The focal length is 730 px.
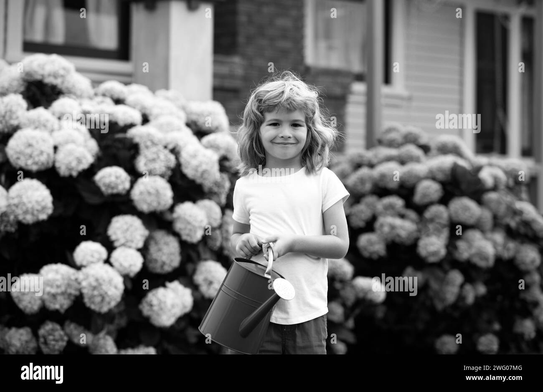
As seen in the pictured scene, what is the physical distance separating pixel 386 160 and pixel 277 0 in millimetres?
2589

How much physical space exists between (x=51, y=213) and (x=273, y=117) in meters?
1.70

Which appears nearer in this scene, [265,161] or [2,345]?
[265,161]

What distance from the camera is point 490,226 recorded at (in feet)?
17.2

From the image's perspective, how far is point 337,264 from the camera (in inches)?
186

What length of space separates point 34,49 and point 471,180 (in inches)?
153

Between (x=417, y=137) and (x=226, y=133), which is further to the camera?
(x=417, y=137)

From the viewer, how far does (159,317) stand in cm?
378

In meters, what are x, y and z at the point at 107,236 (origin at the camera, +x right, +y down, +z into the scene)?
(-0.85, 0.21, 3.79)

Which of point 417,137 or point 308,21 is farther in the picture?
point 308,21

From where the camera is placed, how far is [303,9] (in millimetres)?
7789

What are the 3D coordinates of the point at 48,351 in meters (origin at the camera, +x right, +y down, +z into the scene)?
(-1.10, 0.77, 3.60)

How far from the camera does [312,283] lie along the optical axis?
2.47 metres

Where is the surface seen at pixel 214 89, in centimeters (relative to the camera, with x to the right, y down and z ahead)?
(-52, -98, 672)

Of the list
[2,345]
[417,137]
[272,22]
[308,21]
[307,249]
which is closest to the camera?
[307,249]

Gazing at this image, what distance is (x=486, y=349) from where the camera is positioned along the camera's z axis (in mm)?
5176

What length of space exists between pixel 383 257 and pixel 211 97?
228 cm

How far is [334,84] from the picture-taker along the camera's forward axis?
25.1 ft

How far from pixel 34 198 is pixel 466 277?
10.0ft

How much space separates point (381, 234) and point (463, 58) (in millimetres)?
5924

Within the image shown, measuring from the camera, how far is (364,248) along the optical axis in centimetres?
516

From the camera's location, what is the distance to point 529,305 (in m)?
5.43

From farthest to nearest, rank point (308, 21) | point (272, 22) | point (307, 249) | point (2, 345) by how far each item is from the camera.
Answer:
point (308, 21) → point (272, 22) → point (2, 345) → point (307, 249)
